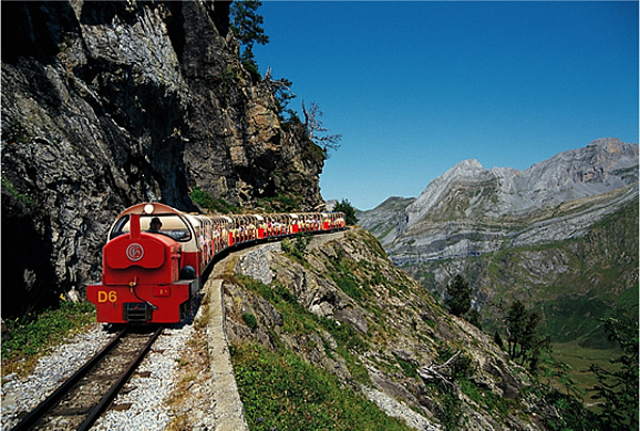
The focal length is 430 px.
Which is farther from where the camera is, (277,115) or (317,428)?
(277,115)

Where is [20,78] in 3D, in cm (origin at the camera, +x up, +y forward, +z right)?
(472, 1466, -1031)

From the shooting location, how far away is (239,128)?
173 feet

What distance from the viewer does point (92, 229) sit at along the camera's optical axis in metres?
15.0

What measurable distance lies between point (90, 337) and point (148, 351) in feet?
6.30

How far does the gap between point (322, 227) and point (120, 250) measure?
40845 mm

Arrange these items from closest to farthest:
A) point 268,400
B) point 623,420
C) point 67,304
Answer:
point 268,400, point 67,304, point 623,420

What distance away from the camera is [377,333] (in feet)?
89.5

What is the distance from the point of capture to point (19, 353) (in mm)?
8820

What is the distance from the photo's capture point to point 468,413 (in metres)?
26.4

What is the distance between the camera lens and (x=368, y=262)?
136ft

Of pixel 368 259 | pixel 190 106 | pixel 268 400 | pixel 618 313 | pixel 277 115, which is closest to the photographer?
pixel 268 400

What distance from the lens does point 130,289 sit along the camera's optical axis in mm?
11164

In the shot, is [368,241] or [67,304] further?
[368,241]

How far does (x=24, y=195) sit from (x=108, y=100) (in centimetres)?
1169

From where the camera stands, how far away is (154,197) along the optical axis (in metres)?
26.0

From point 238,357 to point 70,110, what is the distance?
1287cm

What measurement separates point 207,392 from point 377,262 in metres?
37.0

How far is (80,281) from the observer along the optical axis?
1394 centimetres

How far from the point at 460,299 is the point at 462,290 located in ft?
6.78

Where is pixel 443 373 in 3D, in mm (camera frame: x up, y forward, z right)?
(-10513, 28234, 8177)

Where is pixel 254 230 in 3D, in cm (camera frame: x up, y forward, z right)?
(-124, 3400, -524)

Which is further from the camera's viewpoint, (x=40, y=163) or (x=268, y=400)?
(x=40, y=163)
